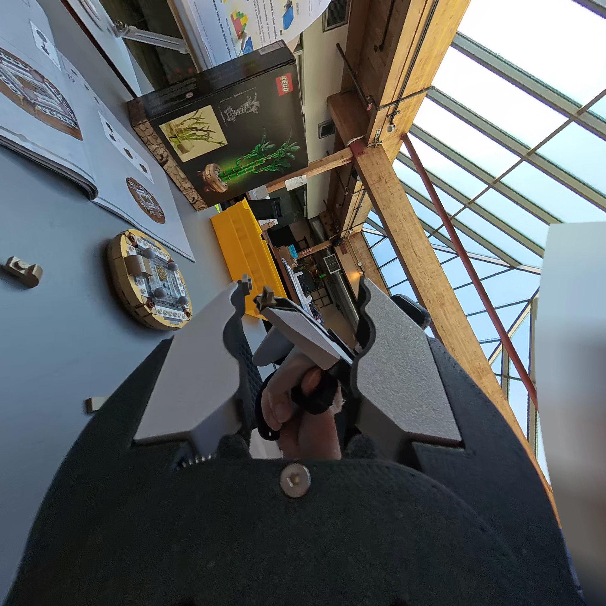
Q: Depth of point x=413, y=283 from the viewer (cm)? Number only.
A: 457.0
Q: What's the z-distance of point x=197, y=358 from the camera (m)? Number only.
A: 0.083
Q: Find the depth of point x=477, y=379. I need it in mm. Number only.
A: 4273
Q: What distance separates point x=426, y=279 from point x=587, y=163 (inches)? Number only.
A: 104.3
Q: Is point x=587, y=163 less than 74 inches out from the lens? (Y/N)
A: N
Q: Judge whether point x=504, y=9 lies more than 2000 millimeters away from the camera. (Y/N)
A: Y
